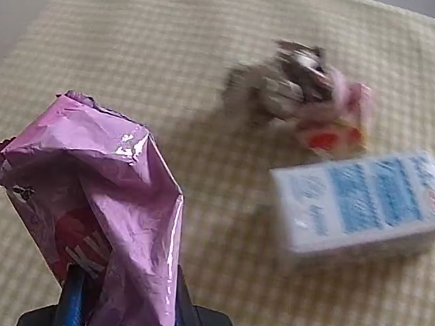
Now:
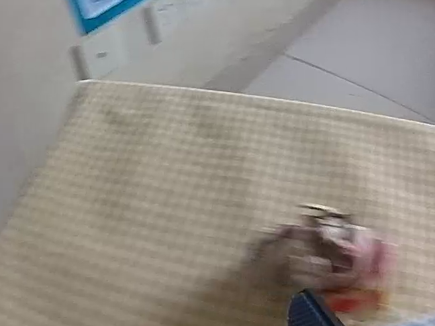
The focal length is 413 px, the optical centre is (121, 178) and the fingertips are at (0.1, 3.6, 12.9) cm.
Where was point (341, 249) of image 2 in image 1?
[315, 77]
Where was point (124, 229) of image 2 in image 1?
[102, 78]
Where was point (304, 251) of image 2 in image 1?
[277, 75]
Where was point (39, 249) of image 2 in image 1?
[18, 100]
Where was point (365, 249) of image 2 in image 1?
[341, 84]
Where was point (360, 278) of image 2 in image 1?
[337, 110]
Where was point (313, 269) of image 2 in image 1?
[287, 92]
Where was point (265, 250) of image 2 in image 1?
[238, 79]
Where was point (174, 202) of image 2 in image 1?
[152, 55]
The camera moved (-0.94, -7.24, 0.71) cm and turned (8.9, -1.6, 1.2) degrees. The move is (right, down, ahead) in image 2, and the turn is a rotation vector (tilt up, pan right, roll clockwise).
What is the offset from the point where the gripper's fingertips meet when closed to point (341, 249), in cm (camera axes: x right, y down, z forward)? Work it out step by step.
In image 1: (315, 77)
Lens distortion: too large to triangulate
Depth ~ 22.5 cm
Right of the camera ~ 13.5 cm
Down from the camera ~ 4.3 cm
Offset = (right, down, depth) - fingertips = (13.5, 4.3, 22.5) - (0.1, 3.6, 12.9) = (13.4, 0.7, 9.6) cm
Between the fingers? no
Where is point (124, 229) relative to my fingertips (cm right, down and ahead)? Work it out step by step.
In image 1: (102, 78)
Lens distortion: small
Corrected for the turn = (102, 78) rotated by (-8.9, 1.6, -1.2) degrees = (113, 144)
Shift in y = 144 - 229 = -85 px
Pixels from centre = 144 - 178 = -34 px
Depth = (focal length * move down - pixels from centre * move ahead) / shift = (413 * (-7.24) - (-34) * 0.71) / (-85) = (-2990.12 - (-24.14)) / (-85) = -2965.98 / (-85) = 34.9 cm
Right of the camera = (x - centre x) * depth / focal length = (124 - 121) * 34.9 / 413 = 0.3 cm
Down from the camera = (y - centre y) * depth / focal length = (229 - 178) * 34.9 / 413 = 4.3 cm
Offset = (right, down, depth) - fingertips = (0.3, 4.3, 34.9) - (0.1, 3.6, 12.9) = (0.2, 0.7, 22.0) cm
Between the fingers? no
